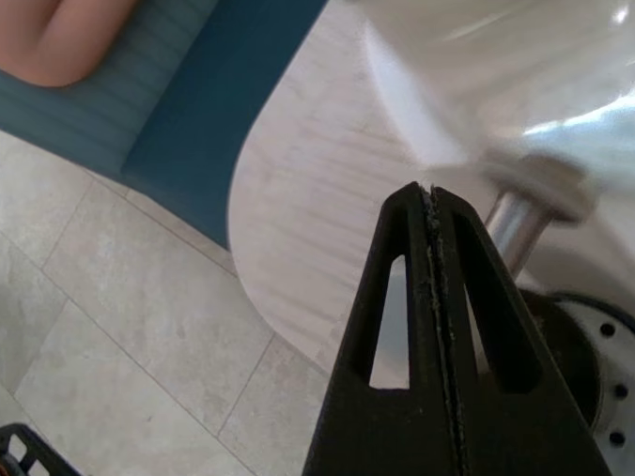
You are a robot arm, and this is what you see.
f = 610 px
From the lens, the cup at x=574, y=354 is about 0.292 meters away.
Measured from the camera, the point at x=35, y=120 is 1.046 meters away.
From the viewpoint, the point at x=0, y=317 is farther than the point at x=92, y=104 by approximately 1.034 meters.
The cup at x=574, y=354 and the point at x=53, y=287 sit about 1.954 meters from each other.
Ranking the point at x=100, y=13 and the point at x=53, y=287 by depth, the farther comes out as the point at x=53, y=287.
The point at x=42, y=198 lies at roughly 2.181 meters from the camera.
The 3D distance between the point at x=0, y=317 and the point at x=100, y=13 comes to 1.479 meters.
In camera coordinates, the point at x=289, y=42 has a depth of 1.009 meters.
